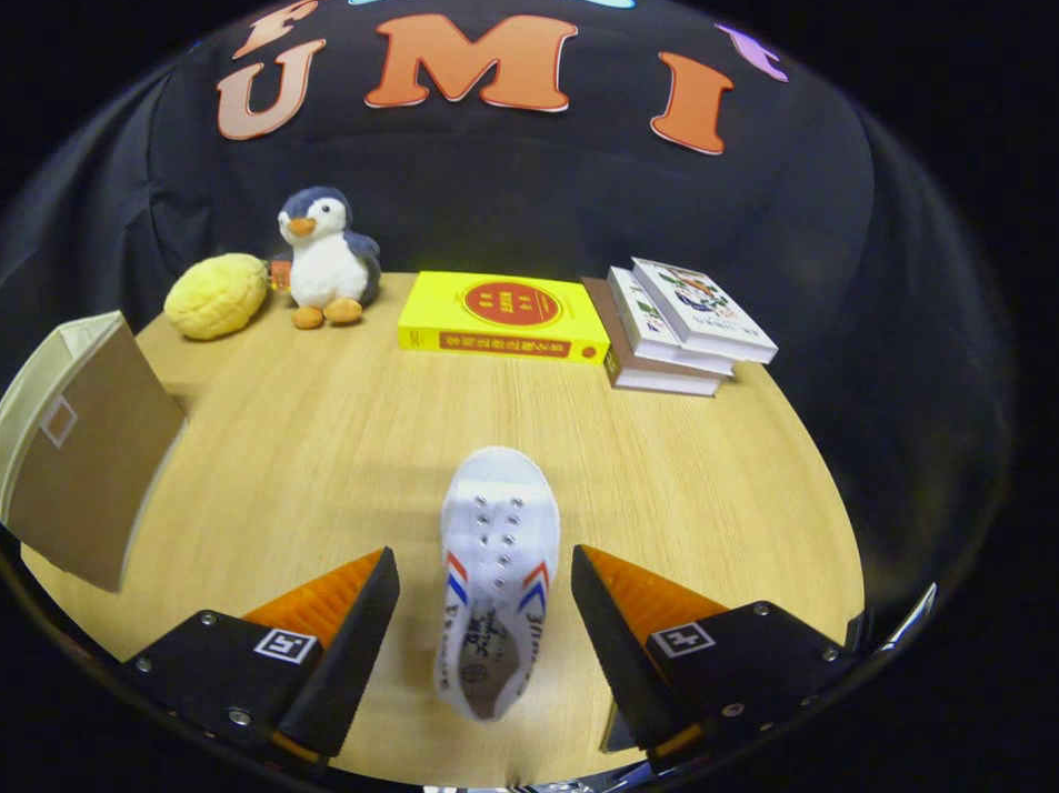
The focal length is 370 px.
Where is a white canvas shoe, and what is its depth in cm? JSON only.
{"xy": [495, 571], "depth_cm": 20.6}
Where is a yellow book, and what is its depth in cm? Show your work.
Pixel: (505, 315)
Opposite edges: (403, 308), (602, 323)
Size in pixels = √((602 − 403)² + (323 − 308)²) = 200 px
Physical size ≈ 25.0 cm
Depth = focal length × physical size / size in pixels = 370 × 25.0 / 200 = 46.2 cm
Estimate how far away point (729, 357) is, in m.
0.363
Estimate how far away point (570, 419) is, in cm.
36.7
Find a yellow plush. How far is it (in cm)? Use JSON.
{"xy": [216, 295], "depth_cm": 38.4}
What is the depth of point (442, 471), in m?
0.311
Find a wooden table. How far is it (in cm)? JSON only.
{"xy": [313, 438], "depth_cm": 32.4}
